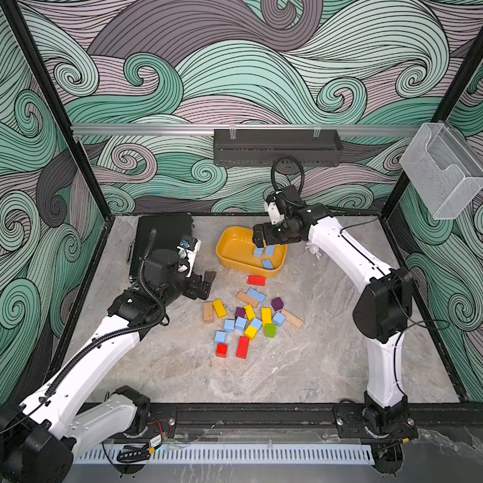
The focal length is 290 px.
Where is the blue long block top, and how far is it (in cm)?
(256, 294), 98.0 cm
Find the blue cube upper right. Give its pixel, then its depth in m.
(279, 318), 0.913 m
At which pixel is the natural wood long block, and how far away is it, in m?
(292, 318), 0.927 m
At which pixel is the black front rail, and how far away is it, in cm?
(183, 422), 76.3 cm
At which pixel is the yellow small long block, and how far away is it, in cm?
(250, 313), 94.2 cm
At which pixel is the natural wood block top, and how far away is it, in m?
(242, 296), 0.982 m
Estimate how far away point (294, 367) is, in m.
0.846
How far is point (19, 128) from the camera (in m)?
0.771
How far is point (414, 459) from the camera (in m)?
0.703
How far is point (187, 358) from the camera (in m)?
0.859
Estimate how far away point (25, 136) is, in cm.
79.1
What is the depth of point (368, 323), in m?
0.553
